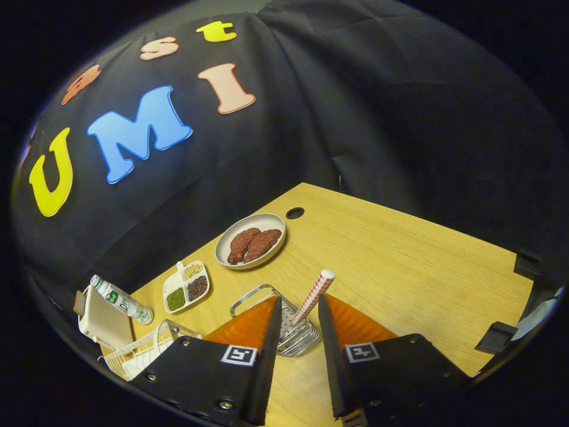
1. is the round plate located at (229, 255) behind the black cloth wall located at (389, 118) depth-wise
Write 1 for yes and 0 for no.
0
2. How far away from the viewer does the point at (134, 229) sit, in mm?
I'd say 521 mm.
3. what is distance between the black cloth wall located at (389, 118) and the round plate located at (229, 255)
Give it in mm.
That's roughly 721 mm.
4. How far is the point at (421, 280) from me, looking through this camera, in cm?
It's roughly 21.9 cm from the lens.
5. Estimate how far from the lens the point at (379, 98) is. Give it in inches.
The point at (379, 98) sits about 20.4 in away.
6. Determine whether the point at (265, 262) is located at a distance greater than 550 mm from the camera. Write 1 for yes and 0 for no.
0
